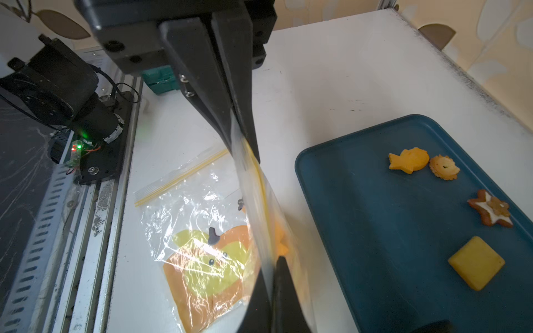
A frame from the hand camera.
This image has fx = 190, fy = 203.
Suppose a fan blew on the orange cookie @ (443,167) from the side that faces away from the centre of the picture. Which way would it get pushed, left or right?
Left
For the slowest grab of the orange cookie, should the gripper parked at the right or left edge of the picture be used?
Left
To look directly at the blue tray @ (395,221), should a person facing the camera head-on turn left or right?
Left
